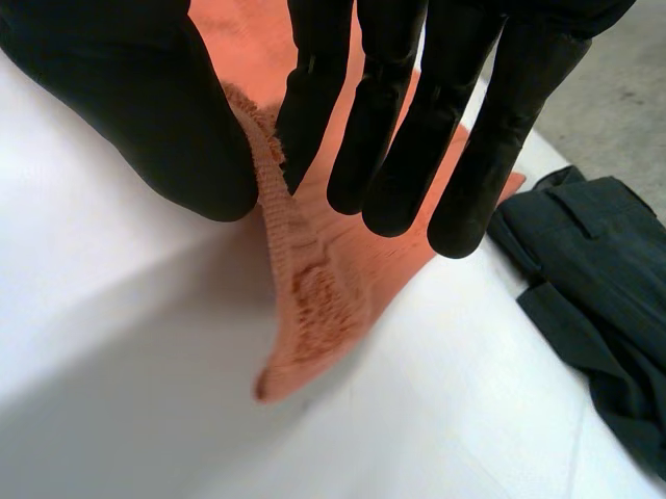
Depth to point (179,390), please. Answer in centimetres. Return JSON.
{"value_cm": 15.0}
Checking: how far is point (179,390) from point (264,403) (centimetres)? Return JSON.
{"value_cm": 3.3}
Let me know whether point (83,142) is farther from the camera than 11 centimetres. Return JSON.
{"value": true}
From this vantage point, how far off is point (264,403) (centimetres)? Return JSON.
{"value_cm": 16.1}
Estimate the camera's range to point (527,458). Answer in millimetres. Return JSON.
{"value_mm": 217}
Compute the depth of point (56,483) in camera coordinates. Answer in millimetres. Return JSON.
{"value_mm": 118}
